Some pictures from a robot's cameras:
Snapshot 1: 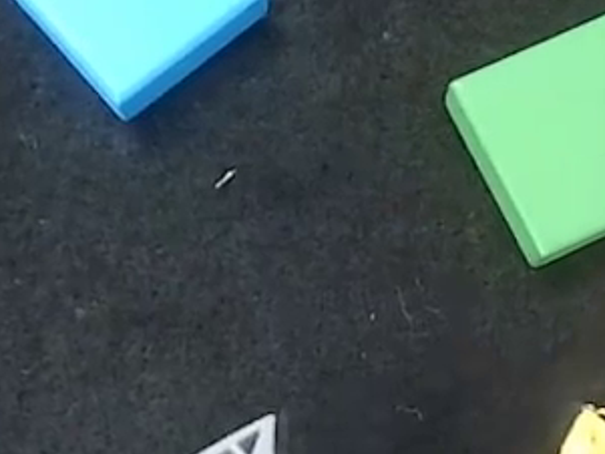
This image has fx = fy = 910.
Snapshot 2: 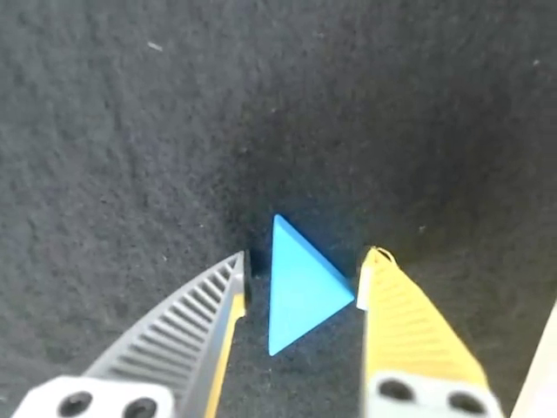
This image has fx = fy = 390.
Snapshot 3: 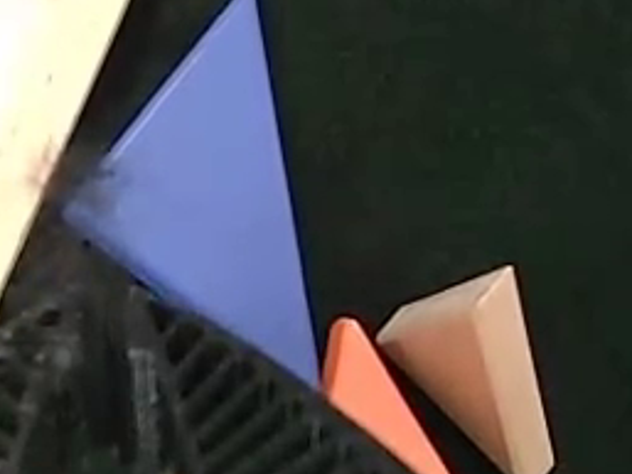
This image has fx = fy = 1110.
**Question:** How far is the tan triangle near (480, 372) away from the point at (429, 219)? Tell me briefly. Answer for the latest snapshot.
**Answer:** About 36 mm, straight-line.

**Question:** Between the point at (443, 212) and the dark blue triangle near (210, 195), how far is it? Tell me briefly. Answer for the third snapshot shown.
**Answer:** About 43 mm, straight-line.

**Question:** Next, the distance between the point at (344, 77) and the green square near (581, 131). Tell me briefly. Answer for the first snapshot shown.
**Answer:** About 43 mm apart.

